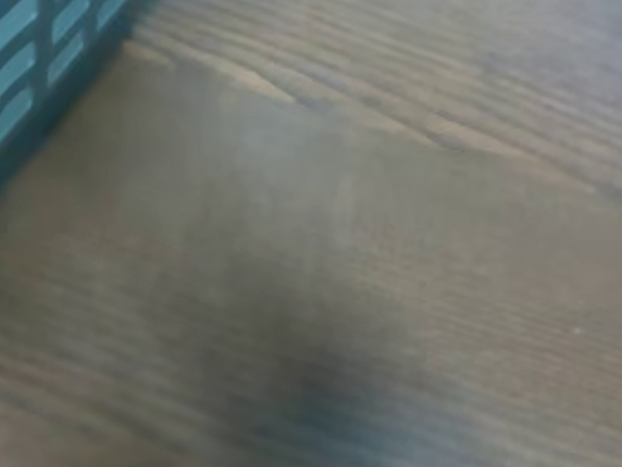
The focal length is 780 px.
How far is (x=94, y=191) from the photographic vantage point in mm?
322

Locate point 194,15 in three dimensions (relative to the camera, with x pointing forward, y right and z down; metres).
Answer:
(0.390, -0.059, -0.110)

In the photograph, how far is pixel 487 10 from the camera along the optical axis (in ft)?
1.452

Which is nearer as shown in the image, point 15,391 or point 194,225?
point 15,391

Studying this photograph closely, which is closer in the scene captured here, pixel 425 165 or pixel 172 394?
pixel 172 394

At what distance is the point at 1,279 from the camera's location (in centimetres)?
29.3

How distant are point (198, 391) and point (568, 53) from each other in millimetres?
292

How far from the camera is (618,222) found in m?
0.372

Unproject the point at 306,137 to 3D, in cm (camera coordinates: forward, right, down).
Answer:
(36.1, -0.2, -4.5)

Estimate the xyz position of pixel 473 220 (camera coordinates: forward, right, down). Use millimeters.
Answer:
(355, 75, -6)

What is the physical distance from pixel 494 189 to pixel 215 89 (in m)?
0.141

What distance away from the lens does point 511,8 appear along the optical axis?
449 millimetres

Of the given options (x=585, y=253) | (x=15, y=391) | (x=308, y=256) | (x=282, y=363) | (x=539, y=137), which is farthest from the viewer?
(x=539, y=137)

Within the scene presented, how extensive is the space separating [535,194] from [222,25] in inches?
6.98

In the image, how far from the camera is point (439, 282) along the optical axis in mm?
333

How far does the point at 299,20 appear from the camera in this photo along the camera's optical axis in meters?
0.404

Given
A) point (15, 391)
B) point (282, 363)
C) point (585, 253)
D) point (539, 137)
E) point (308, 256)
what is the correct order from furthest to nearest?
point (539, 137)
point (585, 253)
point (308, 256)
point (282, 363)
point (15, 391)

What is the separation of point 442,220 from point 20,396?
0.615 feet

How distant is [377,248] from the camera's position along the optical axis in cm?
33.5

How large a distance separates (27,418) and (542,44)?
33.1 centimetres

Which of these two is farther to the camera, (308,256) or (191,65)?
(191,65)

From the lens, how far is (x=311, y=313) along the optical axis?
31.2 cm

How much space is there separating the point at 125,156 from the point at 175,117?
0.031 meters
